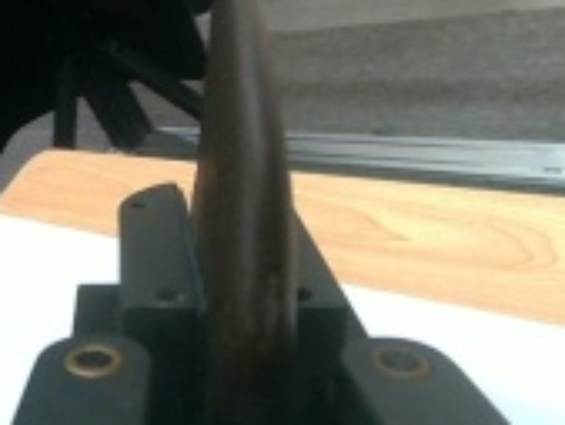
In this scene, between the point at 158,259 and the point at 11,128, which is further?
the point at 11,128

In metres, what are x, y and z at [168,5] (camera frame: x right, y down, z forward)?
(-0.222, -0.405, 1.402)

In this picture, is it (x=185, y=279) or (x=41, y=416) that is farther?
(x=185, y=279)

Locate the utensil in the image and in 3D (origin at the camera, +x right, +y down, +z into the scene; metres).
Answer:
(245,195), at (-0.004, -0.002, 0.074)

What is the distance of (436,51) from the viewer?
1572 millimetres

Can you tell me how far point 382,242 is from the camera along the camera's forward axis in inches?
18.56

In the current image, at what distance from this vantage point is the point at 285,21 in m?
1.824

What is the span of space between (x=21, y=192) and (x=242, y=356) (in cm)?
60.3

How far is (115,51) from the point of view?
1530 mm

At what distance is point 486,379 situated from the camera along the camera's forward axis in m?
0.369

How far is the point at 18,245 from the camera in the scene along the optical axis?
546mm

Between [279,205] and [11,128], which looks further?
[11,128]

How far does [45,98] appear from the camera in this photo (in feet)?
5.243

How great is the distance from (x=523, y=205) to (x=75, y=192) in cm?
34.6

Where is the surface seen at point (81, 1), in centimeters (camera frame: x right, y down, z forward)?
(-42.5, -45.1, 149.7)

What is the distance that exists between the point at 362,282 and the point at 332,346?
0.372m

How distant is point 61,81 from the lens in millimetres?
1556
